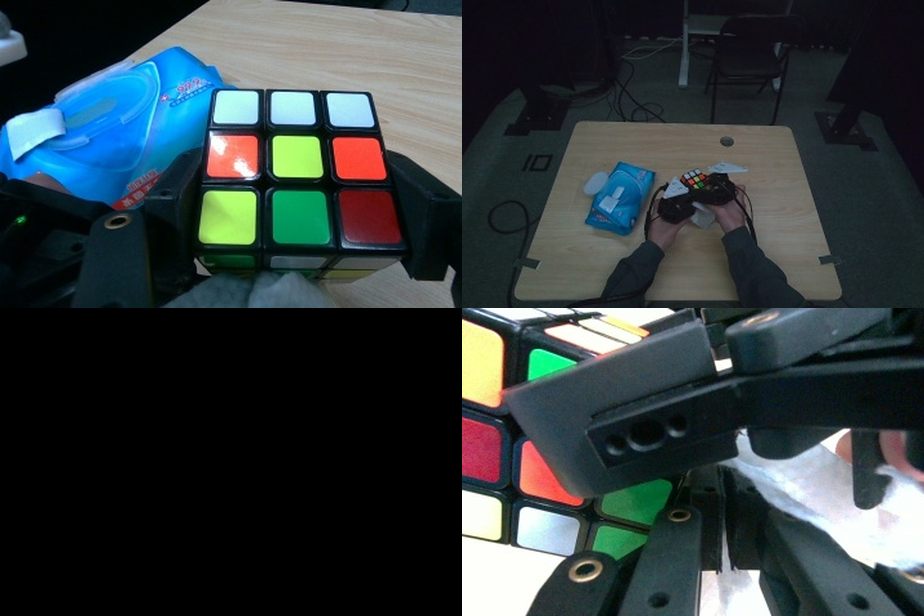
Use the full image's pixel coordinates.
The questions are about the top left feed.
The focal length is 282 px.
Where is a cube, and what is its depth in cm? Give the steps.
Pixel: (298, 175)
Endpoints: (202, 181), (394, 188)
Apparent size = sqrt((394 - 202)**2 + (188 - 181)**2) = 192 px
Real size ~ 4.9 cm
Depth = focal length * real size / apparent size = 282 * 4.9 / 192 = 7.2 cm
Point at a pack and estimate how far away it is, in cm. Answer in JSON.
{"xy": [109, 136], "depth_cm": 21.3}
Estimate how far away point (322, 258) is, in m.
0.066
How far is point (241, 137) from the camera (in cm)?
7.8
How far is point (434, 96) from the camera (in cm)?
25.2
